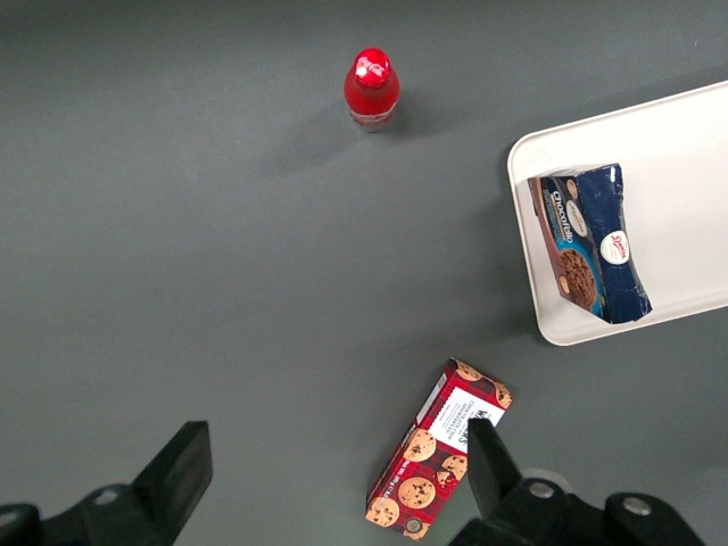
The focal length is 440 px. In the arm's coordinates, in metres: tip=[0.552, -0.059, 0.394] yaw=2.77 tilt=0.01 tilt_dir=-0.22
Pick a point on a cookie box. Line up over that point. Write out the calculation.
Cookie box: at (596, 239)
Spot straight below the gripper: (358, 269)
Offset right in the image ≈ 0.221 m
Offset up in the image ≈ 0.045 m
Image right, in the arm's axes = (cos(yaw), sin(yaw)) = (cos(2.77), sin(2.77)) = (-0.932, 0.363)
Image up, in the arm's axes = (-sin(yaw), cos(yaw)) = (-0.363, -0.932)
Move = offset right × image right + offset up × image up = 0.221 × (-0.932, 0.363) + 0.045 × (-0.363, -0.932) = (-0.222, 0.038) m
Goal = tip + move = (0.552, -0.059) + (-0.222, 0.038) = (0.330, -0.021) m
Length of the move = √((-0.222)² + 0.038²) = 0.225 m
Already lined up (within 0.02 m)? 0.225 ≥ 0.02, so no
